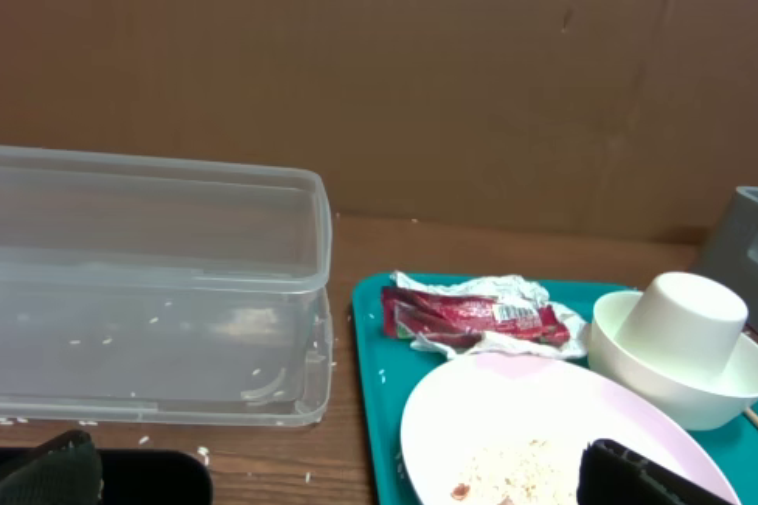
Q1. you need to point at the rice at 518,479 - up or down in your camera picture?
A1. down

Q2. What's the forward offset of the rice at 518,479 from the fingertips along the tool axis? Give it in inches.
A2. 5.5

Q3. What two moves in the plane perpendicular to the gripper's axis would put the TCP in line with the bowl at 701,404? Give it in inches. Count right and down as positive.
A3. (9.0, 5.5)

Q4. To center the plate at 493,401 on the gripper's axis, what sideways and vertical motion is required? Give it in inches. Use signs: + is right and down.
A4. (4.0, 5.8)

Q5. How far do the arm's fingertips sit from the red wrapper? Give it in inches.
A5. 11.6

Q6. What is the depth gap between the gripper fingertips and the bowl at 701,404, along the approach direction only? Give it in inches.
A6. 7.1

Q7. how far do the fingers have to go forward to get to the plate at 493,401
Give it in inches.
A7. 7.7

